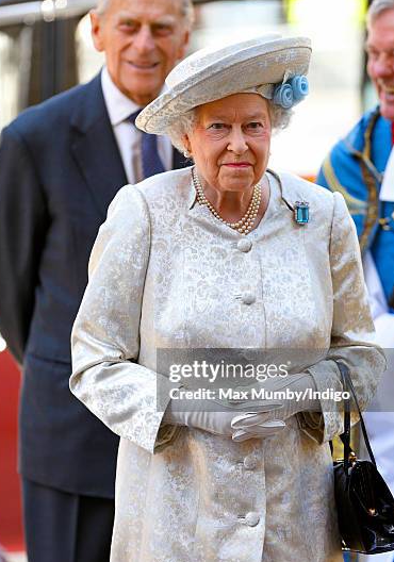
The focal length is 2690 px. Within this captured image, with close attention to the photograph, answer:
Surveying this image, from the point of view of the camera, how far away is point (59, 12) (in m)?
10.6

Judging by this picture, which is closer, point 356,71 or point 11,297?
point 11,297

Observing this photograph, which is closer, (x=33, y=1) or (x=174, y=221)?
(x=174, y=221)

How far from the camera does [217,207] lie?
19.1 ft

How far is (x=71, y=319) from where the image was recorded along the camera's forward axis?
25.0 ft

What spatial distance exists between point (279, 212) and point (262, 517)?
27.1 inches

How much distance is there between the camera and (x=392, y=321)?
7.49 meters

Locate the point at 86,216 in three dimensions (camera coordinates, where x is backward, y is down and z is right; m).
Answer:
(-7.62, -0.18, -0.31)

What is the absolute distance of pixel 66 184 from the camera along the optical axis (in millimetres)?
7675

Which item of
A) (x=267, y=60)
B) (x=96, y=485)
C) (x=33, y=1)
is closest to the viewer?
(x=267, y=60)

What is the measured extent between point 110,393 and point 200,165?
54 centimetres

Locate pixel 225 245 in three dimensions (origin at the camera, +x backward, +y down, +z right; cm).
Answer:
(-574, -8, 6)

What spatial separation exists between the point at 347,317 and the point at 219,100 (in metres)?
0.64

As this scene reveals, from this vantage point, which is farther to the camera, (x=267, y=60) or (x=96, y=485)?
(x=96, y=485)

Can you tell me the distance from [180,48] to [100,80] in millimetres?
255

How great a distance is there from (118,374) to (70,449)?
204cm

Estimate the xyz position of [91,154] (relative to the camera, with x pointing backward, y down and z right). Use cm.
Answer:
(-772, -36, -30)

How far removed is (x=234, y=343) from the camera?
5629 mm

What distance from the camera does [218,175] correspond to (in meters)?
5.66

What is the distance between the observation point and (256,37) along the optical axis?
221 inches

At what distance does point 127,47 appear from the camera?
25.3 feet

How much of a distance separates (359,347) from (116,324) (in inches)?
23.5

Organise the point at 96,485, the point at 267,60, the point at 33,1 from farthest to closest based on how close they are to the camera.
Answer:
the point at 33,1 → the point at 96,485 → the point at 267,60
